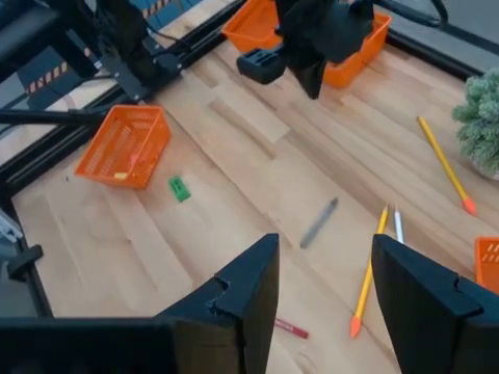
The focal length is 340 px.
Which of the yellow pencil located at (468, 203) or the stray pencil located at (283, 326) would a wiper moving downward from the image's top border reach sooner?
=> the yellow pencil
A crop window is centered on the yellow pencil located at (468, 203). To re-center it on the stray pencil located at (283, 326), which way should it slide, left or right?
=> left
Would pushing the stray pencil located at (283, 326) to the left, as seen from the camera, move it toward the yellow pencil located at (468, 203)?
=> no
